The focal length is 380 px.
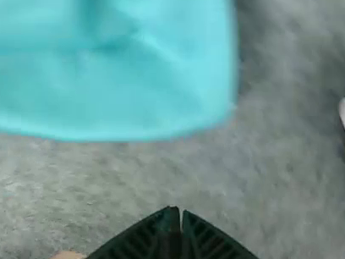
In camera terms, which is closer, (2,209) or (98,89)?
(98,89)

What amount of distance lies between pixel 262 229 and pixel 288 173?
0.136 ft

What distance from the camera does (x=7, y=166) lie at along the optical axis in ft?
0.782

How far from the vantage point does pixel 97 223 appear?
0.804 ft

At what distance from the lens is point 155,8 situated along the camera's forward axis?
0.209 metres

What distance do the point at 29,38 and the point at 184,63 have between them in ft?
0.278

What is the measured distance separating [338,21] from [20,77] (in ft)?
0.581

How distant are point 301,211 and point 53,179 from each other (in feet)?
0.513

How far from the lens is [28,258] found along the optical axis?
10.03 inches

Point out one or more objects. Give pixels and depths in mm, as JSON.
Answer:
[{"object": "table", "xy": [290, 80], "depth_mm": 216}]

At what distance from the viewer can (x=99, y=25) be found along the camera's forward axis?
0.214m

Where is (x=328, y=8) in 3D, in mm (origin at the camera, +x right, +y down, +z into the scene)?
(84, -65, 205)

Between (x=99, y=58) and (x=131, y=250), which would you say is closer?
(x=131, y=250)

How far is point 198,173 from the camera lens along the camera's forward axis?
0.233m

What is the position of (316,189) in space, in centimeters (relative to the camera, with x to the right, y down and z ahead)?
(9.1, 3.8, 23.1)

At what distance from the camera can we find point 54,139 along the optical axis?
232 mm

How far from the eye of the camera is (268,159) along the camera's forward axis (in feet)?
0.748

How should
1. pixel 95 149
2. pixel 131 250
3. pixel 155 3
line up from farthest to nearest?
pixel 95 149
pixel 155 3
pixel 131 250
